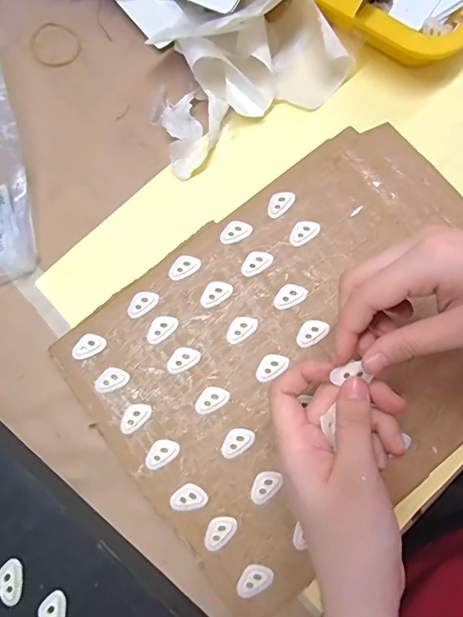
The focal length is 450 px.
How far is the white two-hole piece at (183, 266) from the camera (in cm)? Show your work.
Edges: (170, 278), (198, 259)
Actual size ≈ 2.7 cm
Size in the image = √((198 − 170)² + (278 − 259)²) = 34 px
Distance = focal length × actual size / size in the image = 450 × 2.7 / 34 = 35.7 cm
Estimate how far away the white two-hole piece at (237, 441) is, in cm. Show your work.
Edges: (224, 457), (250, 430)
Actual size ≈ 2.7 cm
Size in the image = √((250 − 224)² + (457 − 430)²) = 37 px
Distance = focal length × actual size / size in the image = 450 × 2.7 / 37 = 32.8 cm
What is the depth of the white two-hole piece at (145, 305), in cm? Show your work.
Edges: (128, 316), (157, 294)
Actual size ≈ 2.8 cm
Size in the image = √((157 − 128)² + (316 − 294)²) = 36 px
Distance = focal length × actual size / size in the image = 450 × 2.8 / 36 = 35.0 cm
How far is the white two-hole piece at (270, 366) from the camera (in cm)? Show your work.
Edges: (257, 380), (287, 357)
Actual size ≈ 2.7 cm
Size in the image = √((287 − 257)² + (380 − 357)²) = 38 px
Distance = focal length × actual size / size in the image = 450 × 2.7 / 38 = 32.0 cm
